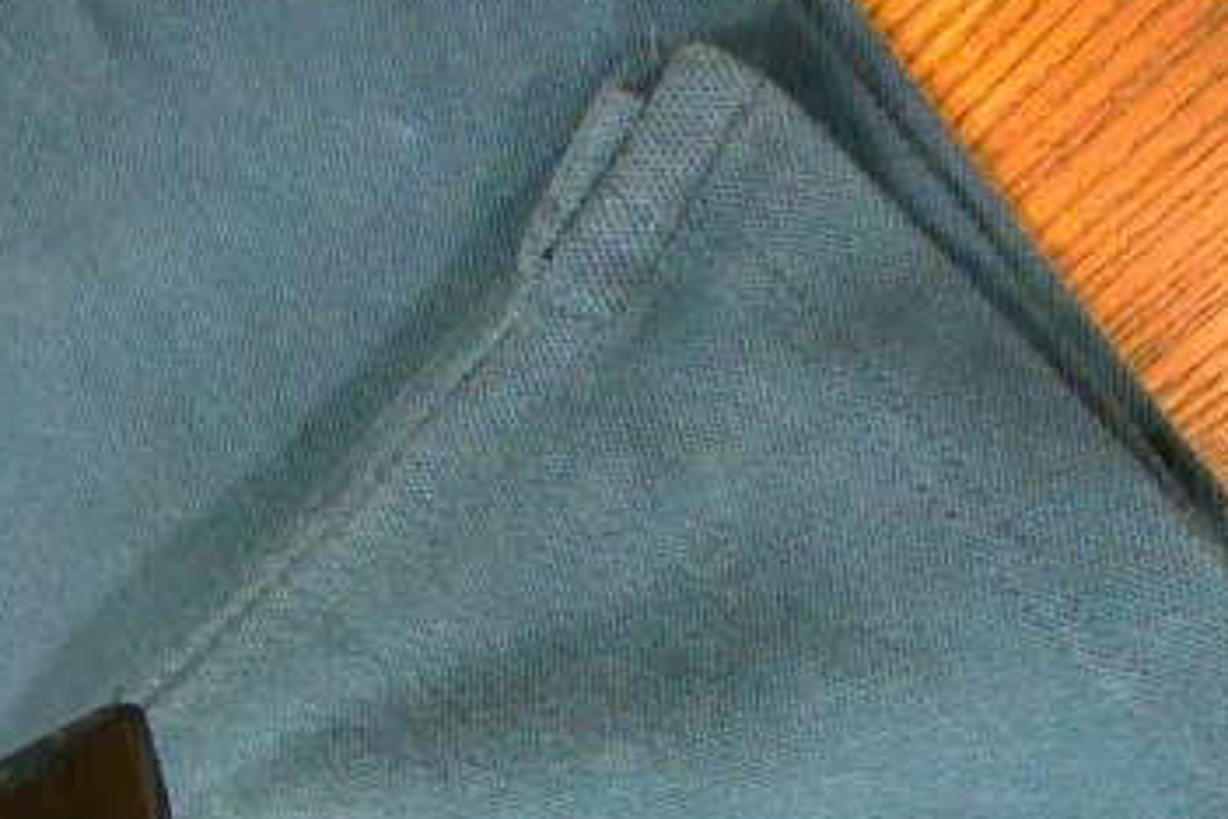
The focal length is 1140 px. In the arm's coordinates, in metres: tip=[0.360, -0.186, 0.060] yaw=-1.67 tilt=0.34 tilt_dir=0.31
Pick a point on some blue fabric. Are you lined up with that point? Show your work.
Blue fabric: at (358, 334)
Spot straight below the gripper: (798, 539)
Offset right in the image ~ -0.066 m
Offset up in the image ~ 0.028 m
Image right, in the arm's axes = (cos(yaw), sin(yaw)) = (cos(-1.67), sin(-1.67)) = (-0.099, -0.995)
Image up, in the arm's axes = (-sin(yaw), cos(yaw)) = (0.995, -0.099)
Move = offset right * image right + offset up * image up = -0.066 * (-0.099, -0.995) + 0.028 * (0.995, -0.099) = (0.034, 0.063) m
Target = tip + move = (0.360, -0.186) + (0.034, 0.063) = (0.394, -0.123) m
Length of the move = sqrt(0.034**2 + 0.063**2) = 0.072 m
Lined up (within 0.02 m)? 0.072 >= 0.02, so no
